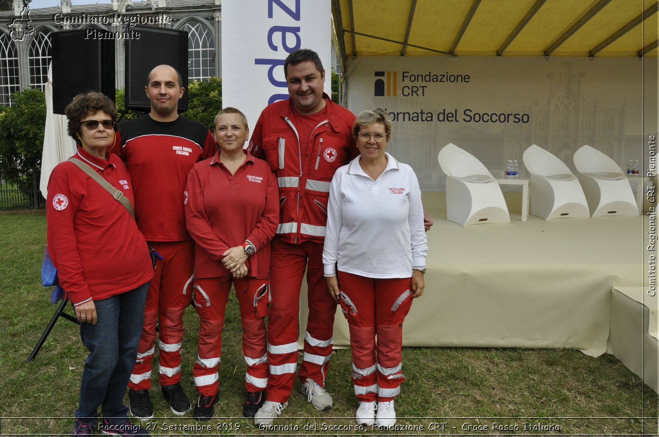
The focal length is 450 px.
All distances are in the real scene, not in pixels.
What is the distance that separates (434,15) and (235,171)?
457 cm

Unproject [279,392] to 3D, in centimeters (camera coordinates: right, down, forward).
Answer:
(-28, 98, 254)

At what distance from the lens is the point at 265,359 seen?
99.9 inches

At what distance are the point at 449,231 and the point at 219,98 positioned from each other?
10084 mm

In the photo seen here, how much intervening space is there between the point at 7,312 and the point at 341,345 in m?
3.23

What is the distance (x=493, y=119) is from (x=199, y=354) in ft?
22.4

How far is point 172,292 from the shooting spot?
246 cm

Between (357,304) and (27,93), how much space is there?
13168 mm

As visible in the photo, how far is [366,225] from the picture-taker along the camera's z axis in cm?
232

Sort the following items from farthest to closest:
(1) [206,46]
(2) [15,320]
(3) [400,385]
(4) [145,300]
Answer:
1. (1) [206,46]
2. (2) [15,320]
3. (3) [400,385]
4. (4) [145,300]

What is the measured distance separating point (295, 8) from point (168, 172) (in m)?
1.81

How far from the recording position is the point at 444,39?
6.79 m

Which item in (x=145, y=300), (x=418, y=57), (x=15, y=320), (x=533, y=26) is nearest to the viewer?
(x=145, y=300)

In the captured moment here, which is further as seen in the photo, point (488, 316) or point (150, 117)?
point (488, 316)

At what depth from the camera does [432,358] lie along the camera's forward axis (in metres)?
3.27

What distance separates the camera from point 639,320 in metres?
2.88

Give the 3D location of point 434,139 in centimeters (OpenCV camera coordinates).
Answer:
(182, -137, 783)

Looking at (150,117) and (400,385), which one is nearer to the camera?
(150,117)

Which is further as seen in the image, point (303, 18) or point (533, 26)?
point (533, 26)

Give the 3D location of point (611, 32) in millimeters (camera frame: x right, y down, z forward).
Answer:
(3974, -2628, 6367)

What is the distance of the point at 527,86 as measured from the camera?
25.0 feet

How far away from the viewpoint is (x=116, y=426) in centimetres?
225

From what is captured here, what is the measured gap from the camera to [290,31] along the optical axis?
3441mm
